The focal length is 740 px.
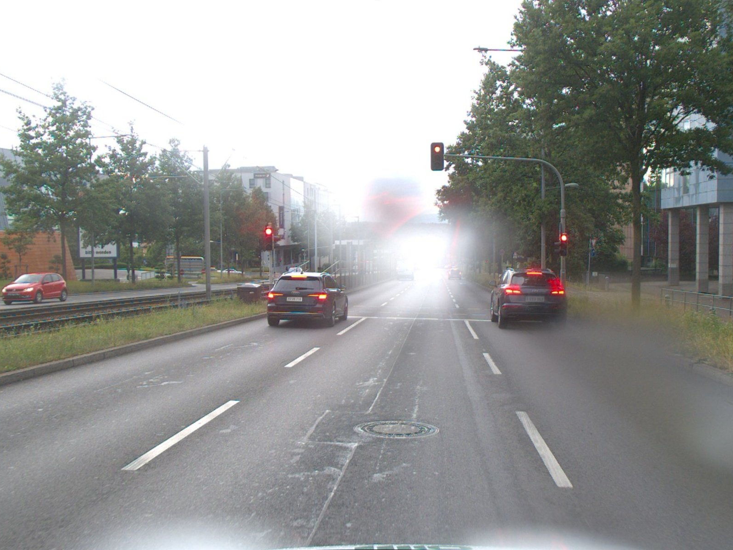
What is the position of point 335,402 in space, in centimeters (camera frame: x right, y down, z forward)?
(-37, 142, 868)

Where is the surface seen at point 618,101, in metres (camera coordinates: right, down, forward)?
(7.10, -4.64, 20.72)

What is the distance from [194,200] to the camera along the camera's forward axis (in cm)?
7310

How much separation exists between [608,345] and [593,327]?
3.86 meters

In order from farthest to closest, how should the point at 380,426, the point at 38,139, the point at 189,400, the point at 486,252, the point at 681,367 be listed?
the point at 486,252 → the point at 38,139 → the point at 681,367 → the point at 189,400 → the point at 380,426

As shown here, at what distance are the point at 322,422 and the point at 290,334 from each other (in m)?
9.92

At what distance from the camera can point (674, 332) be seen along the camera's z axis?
50.1 ft

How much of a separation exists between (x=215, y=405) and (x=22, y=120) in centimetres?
4849

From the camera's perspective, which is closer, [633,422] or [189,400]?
[633,422]

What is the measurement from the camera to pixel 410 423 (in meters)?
7.67

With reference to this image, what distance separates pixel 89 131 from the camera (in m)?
53.1

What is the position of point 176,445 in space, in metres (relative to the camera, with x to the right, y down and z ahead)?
(-1.66, 1.41, 6.46)

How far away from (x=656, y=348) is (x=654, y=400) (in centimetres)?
561

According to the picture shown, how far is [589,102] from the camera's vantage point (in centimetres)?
1968

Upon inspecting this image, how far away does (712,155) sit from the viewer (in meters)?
19.9

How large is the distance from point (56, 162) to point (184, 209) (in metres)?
24.0

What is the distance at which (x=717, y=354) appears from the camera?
1202 cm

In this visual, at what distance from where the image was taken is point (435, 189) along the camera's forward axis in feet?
222

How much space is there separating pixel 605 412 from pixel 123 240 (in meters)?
58.0

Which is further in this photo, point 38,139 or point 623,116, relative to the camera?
point 38,139

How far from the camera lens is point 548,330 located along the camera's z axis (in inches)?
780

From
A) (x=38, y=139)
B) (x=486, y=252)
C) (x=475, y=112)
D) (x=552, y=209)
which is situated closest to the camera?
(x=552, y=209)

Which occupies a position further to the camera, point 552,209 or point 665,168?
point 552,209
